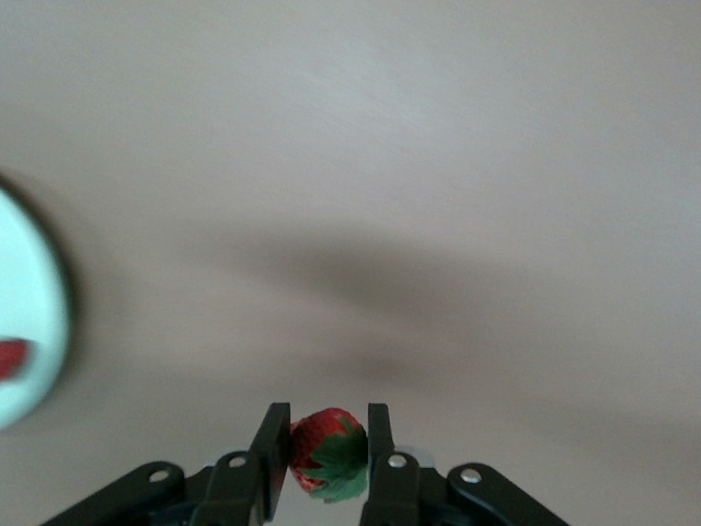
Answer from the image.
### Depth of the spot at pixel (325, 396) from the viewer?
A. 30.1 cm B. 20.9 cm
A.

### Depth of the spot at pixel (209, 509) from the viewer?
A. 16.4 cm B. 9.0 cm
B.

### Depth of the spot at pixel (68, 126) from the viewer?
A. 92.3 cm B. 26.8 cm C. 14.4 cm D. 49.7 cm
B.

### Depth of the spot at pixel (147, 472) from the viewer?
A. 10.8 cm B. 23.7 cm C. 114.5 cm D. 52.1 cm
A.

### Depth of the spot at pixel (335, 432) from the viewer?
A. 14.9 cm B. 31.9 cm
A.

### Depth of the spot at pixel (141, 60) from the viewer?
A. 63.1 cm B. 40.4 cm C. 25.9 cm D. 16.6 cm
C.

